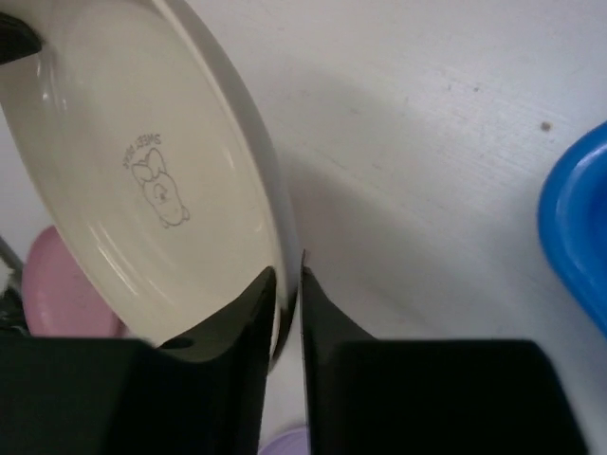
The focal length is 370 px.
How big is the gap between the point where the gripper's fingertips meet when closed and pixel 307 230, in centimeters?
19.9

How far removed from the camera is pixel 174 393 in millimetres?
44

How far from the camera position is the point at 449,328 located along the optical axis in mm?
293

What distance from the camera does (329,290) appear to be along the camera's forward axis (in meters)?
0.34

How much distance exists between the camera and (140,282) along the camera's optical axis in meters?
0.21

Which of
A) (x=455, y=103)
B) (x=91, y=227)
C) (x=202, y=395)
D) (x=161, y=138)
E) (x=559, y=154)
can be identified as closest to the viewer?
(x=202, y=395)

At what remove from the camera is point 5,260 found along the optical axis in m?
0.60

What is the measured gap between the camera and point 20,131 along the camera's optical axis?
0.645 ft

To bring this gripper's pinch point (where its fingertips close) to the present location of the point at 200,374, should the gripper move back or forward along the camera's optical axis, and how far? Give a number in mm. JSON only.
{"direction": "back", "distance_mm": 105}

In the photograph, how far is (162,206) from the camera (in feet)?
0.60

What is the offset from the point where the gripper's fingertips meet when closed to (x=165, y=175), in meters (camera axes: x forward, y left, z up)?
(0.023, 0.058, 0.043)

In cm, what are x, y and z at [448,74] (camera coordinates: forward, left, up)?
(28.5, -11.2, 12.3)

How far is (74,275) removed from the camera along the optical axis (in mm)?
513

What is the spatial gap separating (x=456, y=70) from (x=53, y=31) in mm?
260

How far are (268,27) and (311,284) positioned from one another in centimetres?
32.1

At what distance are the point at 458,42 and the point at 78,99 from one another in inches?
10.34

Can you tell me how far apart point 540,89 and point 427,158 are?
88 millimetres

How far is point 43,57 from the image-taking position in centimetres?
17.9

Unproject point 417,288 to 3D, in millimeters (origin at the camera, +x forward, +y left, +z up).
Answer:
(303, -93, -45)

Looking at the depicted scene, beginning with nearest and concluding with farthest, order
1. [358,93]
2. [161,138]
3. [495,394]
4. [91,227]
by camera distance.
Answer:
1. [495,394]
2. [161,138]
3. [91,227]
4. [358,93]

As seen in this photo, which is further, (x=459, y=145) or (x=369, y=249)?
(x=369, y=249)

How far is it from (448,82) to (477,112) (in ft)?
0.11

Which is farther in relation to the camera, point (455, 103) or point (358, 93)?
point (358, 93)

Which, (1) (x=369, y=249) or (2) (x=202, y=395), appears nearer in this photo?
(2) (x=202, y=395)

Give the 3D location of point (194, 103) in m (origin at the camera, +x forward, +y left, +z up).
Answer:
(0.143, 0.042, 0.050)

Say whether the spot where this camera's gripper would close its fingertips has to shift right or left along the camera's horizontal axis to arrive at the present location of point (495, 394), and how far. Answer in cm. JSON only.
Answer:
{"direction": "right", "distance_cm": 2.2}

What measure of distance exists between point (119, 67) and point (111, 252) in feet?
0.35
